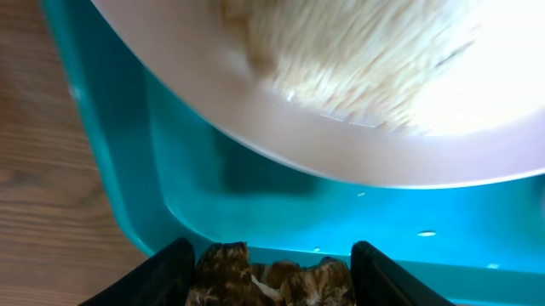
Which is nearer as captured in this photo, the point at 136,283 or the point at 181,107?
the point at 136,283

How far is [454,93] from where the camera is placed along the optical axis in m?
0.088

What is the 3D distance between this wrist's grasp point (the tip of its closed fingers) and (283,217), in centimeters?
4.6

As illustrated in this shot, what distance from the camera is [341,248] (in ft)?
0.509

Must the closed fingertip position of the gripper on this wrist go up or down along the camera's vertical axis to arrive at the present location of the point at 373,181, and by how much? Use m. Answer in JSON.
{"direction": "up", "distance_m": 0.024}

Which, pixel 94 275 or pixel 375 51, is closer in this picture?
pixel 375 51

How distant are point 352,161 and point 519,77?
2.22 inches

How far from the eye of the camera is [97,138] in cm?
9.2

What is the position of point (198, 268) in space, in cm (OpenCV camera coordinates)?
(-2.2, 3.4, 8.2)

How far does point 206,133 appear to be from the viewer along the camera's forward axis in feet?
0.360

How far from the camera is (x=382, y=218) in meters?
0.139

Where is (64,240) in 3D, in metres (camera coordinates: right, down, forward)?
(-0.124, 0.052, 0.162)

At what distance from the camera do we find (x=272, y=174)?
12.3cm

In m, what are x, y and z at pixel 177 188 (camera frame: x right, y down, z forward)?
(-0.045, 0.016, 0.130)

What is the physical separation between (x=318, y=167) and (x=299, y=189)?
0.127 feet

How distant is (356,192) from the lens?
0.128 m

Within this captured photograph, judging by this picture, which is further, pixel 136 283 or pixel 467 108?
pixel 467 108

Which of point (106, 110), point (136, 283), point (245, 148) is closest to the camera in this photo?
point (136, 283)

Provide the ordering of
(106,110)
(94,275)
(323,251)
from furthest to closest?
1. (94,275)
2. (323,251)
3. (106,110)

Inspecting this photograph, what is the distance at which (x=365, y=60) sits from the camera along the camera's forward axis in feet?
0.268

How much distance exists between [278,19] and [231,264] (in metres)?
0.070

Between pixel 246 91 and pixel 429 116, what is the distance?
0.207 feet

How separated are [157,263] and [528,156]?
118 millimetres

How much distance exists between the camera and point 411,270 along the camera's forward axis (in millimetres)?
159

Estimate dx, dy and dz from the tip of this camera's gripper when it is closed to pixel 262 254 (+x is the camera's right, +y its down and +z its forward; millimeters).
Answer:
(-5, 24, 62)

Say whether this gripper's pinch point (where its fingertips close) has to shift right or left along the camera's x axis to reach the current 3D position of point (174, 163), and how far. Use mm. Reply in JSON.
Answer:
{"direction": "left", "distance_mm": 42}

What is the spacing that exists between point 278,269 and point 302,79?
0.193ft
